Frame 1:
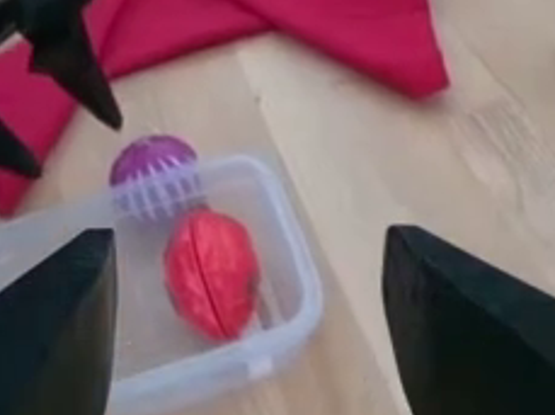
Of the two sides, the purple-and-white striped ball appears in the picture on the left.
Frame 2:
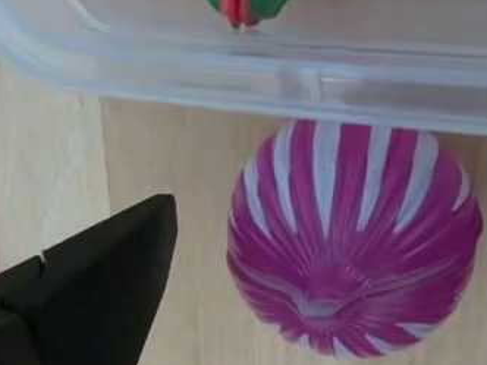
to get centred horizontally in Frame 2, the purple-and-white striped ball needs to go left.
